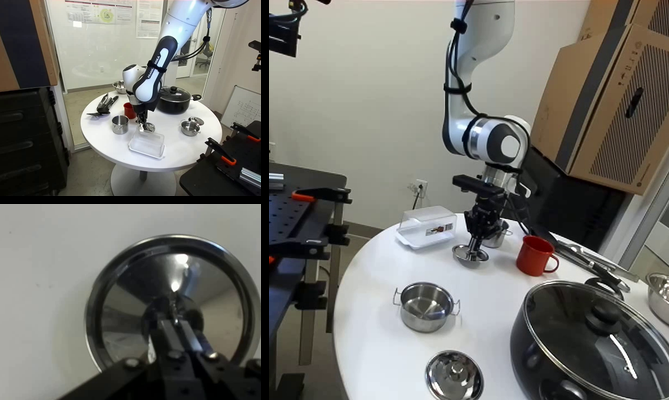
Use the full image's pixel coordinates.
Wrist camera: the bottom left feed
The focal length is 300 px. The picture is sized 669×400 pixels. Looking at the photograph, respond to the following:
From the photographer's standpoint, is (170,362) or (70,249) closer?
(170,362)

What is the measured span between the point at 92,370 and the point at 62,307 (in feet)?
0.162

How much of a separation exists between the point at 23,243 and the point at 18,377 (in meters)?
0.098

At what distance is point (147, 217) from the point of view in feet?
0.665

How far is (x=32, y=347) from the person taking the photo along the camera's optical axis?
21.8cm

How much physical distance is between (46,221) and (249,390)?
17.0 centimetres

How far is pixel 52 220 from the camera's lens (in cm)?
21.0

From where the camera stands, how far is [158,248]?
18.0cm

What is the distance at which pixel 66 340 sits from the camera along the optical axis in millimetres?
214

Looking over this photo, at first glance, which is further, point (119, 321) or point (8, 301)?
point (8, 301)

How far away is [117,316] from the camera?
0.189 m

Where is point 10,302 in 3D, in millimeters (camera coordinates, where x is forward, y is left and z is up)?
(218, 88, 0)

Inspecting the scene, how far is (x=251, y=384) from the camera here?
0.338 feet

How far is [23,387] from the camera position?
8.68 inches

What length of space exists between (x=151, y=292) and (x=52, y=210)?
92 mm

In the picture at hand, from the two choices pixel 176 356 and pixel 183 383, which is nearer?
pixel 183 383

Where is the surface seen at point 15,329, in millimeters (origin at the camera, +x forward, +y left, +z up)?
(219, 85, -20)
